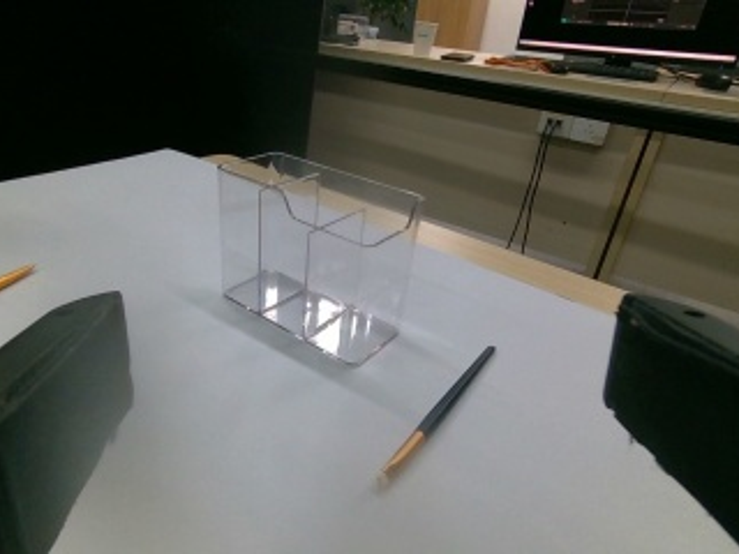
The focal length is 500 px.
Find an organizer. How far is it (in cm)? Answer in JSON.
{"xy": [347, 296], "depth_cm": 29.6}
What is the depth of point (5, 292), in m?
0.365
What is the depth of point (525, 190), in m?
1.478
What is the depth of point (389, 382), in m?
0.308
